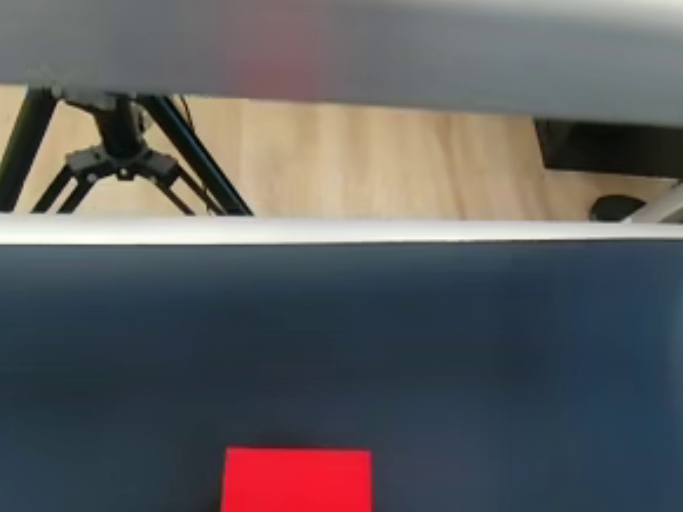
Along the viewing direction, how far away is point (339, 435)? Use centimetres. roughly 17.4 cm
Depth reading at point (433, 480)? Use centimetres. roughly 16.9 cm
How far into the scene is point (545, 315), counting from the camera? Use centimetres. roughly 20.3 cm
